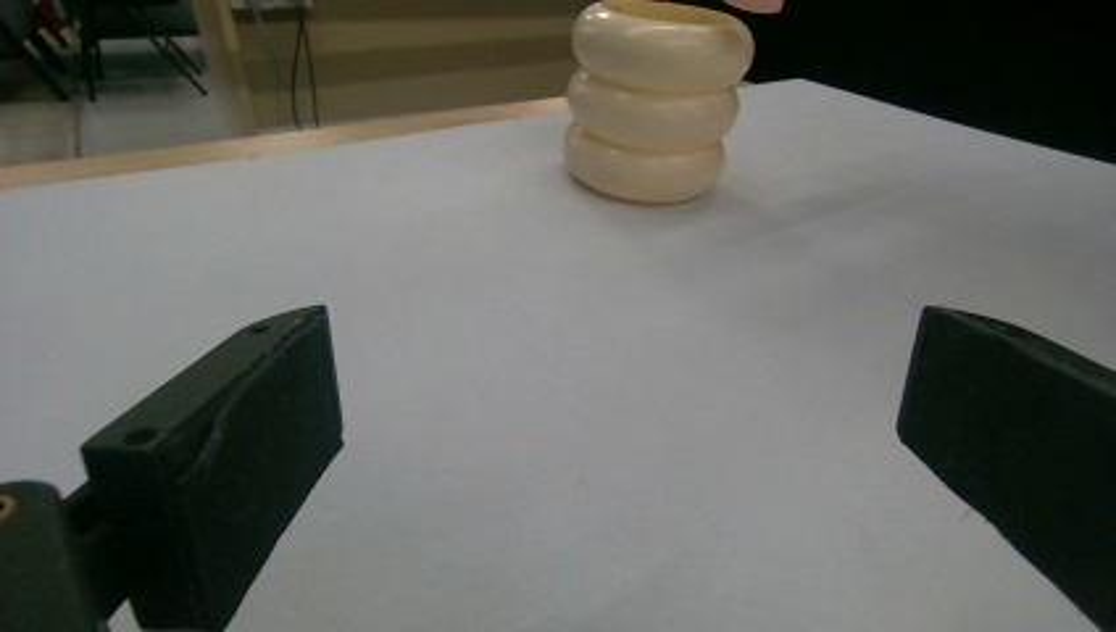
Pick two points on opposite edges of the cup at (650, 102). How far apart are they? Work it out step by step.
True size ≈ 10.1 cm
Opposite edges: (566, 90), (738, 115)
Apparent size = √((738 − 566)² + (115 − 90)²) = 174 px
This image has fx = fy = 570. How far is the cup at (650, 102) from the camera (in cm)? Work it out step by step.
Depth = focal length × true size ÷ apparent size = 570 × 10.1 ÷ 174 = 33.1 cm
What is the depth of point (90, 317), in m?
0.222
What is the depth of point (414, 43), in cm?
143.8
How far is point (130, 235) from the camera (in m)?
0.273
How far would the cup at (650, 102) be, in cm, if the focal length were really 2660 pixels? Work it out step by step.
Depth = focal length × true size ÷ apparent size = 2660 × 10.1 ÷ 174 = 154.4 cm
